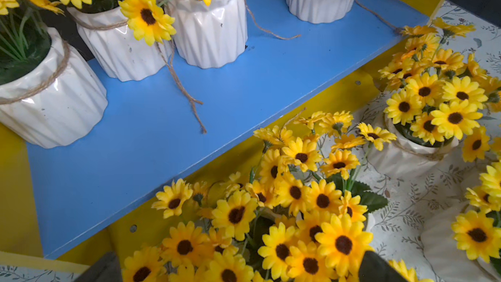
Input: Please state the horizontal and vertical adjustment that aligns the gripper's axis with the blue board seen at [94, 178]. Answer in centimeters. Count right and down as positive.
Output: [-13.7, 6.0]
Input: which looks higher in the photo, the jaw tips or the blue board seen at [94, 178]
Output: the blue board seen at [94, 178]
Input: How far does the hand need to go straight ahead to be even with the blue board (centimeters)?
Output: 12.4
